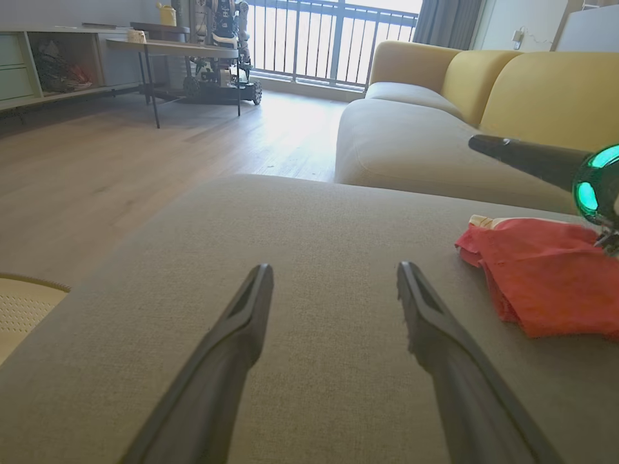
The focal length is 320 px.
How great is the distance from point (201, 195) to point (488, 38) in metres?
3.206

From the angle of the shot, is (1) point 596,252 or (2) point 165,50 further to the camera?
(2) point 165,50

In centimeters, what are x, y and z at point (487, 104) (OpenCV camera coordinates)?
(90.8, -65.6, 155.2)

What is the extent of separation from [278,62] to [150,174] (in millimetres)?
3104

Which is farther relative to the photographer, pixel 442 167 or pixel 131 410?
pixel 442 167

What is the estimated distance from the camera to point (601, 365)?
0.236m

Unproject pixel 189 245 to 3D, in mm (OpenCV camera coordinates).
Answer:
(-132, 15, 357)

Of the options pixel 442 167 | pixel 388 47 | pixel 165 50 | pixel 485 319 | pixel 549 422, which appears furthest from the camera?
pixel 388 47

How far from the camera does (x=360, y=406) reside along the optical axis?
212mm

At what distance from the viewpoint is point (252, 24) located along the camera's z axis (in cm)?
382.6

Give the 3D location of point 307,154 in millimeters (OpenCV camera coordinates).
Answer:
(-6, -476, 1960)

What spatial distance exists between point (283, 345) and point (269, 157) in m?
1.689

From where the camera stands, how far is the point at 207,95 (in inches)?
111.54

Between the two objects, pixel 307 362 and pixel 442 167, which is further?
pixel 442 167

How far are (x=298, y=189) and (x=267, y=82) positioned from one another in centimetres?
385.9

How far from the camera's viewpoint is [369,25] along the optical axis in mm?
3587

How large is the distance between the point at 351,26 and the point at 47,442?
4.303 meters

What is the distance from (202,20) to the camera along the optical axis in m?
2.672

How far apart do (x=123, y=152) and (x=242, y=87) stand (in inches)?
62.26

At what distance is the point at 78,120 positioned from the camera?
2.076 meters

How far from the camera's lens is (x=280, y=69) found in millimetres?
4005

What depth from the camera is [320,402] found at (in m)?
0.213

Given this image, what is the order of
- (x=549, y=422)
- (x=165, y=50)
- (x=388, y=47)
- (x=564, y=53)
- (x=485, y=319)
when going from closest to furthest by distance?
(x=549, y=422)
(x=485, y=319)
(x=564, y=53)
(x=165, y=50)
(x=388, y=47)
